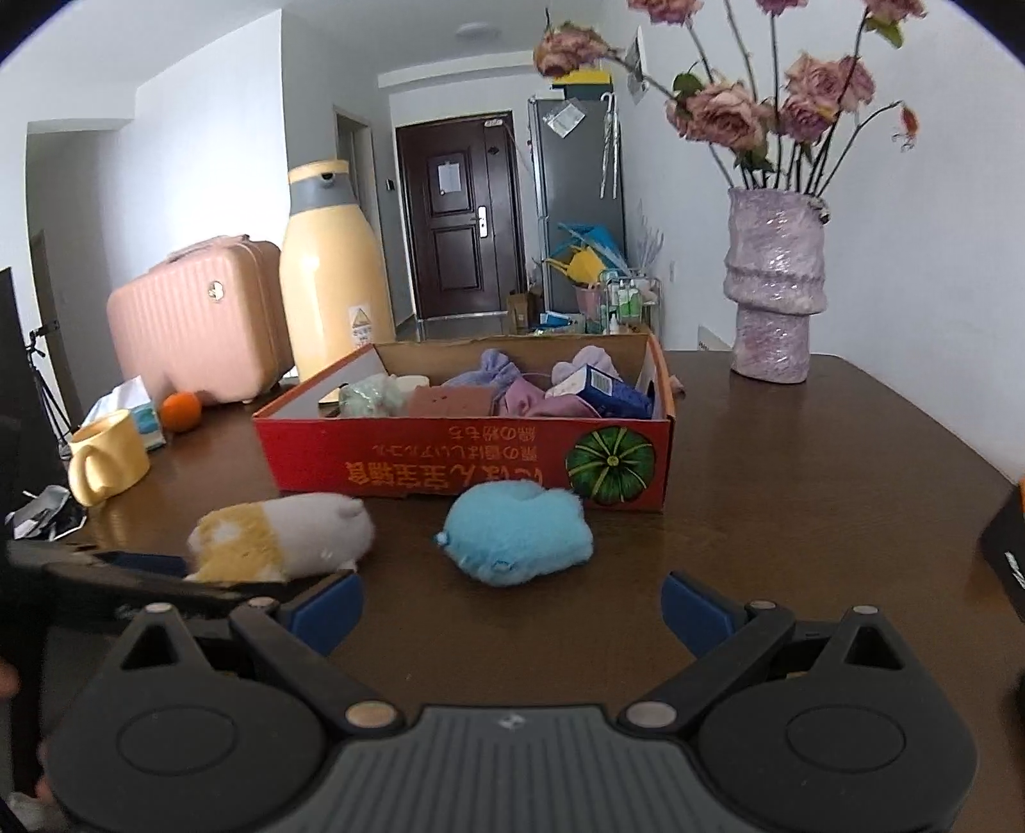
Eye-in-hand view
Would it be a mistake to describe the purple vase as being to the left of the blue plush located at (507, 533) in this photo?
yes

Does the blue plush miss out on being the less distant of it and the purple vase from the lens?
no

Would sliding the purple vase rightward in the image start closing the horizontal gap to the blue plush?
no

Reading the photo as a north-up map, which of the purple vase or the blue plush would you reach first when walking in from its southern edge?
the blue plush

